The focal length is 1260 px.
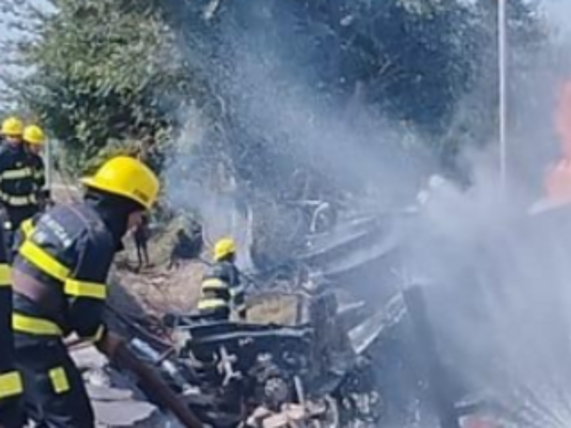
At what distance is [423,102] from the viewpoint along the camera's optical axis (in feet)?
71.4

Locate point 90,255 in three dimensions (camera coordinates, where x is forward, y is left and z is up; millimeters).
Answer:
(5188, 801, -169)

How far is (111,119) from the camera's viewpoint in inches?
845

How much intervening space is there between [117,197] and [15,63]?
18.1 m

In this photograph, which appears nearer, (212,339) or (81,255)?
(81,255)

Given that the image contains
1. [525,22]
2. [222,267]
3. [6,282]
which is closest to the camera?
[6,282]

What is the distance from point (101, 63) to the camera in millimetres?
20662

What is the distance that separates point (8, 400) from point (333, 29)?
1765 centimetres

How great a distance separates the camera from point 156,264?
20112 mm

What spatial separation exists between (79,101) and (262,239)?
4.28 metres

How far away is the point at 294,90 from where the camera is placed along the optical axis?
20.2 metres

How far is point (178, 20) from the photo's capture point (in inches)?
788

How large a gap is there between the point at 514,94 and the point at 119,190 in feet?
65.8

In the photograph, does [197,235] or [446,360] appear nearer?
[446,360]

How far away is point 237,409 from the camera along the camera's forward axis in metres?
10.2

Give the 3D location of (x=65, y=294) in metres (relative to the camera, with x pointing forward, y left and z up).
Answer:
(5.22, 0.91, -0.33)

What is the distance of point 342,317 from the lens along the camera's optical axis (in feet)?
36.5

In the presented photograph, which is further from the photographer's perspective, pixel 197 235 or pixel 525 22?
pixel 525 22

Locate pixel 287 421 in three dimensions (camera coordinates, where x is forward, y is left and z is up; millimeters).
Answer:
(9587, -13, -1588)

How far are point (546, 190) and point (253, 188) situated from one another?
18.2 ft

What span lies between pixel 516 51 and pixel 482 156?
19.6ft

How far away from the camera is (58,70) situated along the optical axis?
70.3ft

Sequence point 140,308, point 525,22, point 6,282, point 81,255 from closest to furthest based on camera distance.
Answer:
point 6,282 < point 81,255 < point 140,308 < point 525,22
